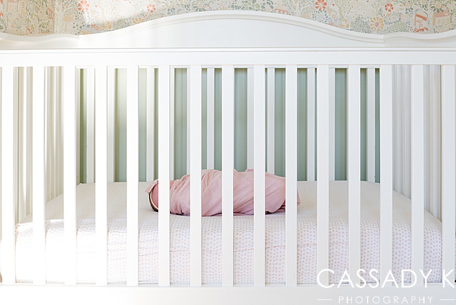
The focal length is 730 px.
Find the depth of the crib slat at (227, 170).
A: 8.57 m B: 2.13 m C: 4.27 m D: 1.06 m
B

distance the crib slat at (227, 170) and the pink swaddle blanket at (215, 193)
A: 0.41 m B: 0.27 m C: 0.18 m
B

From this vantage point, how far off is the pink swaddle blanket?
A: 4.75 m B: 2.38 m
B

